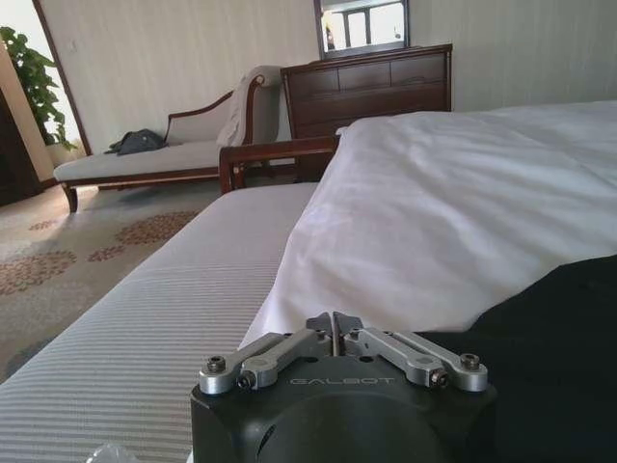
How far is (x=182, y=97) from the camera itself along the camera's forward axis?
10.946 feet

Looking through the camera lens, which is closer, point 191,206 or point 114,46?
point 191,206

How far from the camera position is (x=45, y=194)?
3.88 m

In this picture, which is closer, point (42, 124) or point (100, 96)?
point (100, 96)

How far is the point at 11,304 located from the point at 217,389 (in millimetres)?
2114

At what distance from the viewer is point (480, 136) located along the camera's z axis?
0.79 m

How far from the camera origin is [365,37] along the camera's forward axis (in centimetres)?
292.0

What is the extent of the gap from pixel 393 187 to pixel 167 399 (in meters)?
0.42

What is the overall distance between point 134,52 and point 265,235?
315.0cm

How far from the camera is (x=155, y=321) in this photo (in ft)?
2.08

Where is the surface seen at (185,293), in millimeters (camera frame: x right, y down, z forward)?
(-234, 106, 711)

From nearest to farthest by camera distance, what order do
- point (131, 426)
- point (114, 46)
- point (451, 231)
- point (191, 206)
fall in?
point (451, 231) < point (131, 426) < point (191, 206) < point (114, 46)

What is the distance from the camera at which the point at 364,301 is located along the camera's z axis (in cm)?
30.6

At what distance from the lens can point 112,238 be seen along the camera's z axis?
94.47 inches

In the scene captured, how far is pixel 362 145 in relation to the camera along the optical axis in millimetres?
954

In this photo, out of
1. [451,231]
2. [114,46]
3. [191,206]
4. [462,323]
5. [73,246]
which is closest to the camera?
[462,323]

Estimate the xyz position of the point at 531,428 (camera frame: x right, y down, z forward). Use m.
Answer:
(0.105, 0.091, 0.180)

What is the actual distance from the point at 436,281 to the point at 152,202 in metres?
3.13

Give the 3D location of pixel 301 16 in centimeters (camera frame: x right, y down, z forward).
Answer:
(-7.1, -171.6, 294.3)

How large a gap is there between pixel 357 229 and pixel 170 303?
0.41m

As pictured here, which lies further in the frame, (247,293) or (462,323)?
(247,293)

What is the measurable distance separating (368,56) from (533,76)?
1332 mm

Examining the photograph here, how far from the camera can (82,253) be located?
7.313ft
